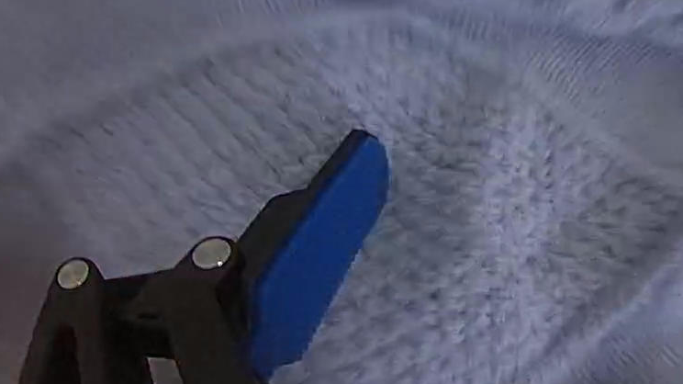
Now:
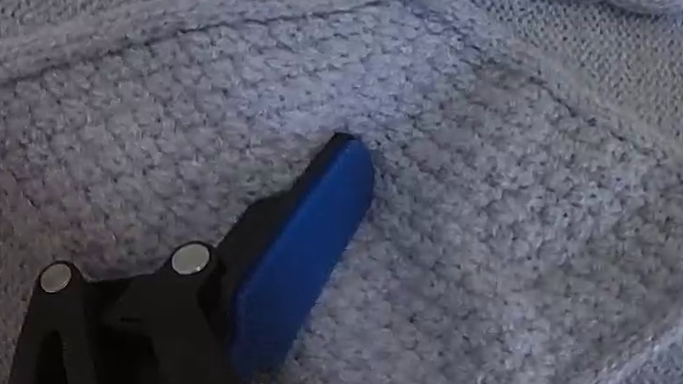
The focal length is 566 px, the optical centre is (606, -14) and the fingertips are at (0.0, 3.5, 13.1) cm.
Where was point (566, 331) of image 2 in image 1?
[556, 301]
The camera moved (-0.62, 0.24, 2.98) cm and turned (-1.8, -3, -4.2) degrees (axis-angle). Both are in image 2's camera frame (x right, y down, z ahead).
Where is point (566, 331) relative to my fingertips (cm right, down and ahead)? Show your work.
Match in image 1: (556, 301)
Lens distortion: too large to triangulate
Estimated depth ≈ 8.9 cm
Right of the camera ≈ -0.7 cm
Down from the camera ≈ 6.3 cm
Offset = (right, down, depth) − fingertips = (-0.7, 6.3, 8.9) − (0.0, 3.5, 13.1) = (-0.7, 2.8, -4.2) cm
Would closing now pinch that exact spot? maybe
